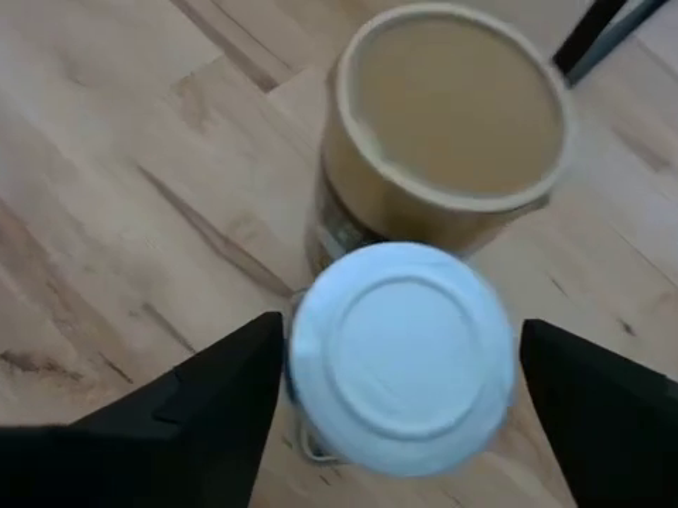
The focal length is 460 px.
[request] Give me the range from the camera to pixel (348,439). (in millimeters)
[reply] 82 mm
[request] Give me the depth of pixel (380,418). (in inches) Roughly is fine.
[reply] 3 in
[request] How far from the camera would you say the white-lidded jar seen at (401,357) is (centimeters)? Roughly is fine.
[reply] 9 cm
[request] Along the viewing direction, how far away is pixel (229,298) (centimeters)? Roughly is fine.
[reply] 19 cm
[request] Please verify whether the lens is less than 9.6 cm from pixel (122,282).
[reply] nope
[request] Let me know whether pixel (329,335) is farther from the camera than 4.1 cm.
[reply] yep
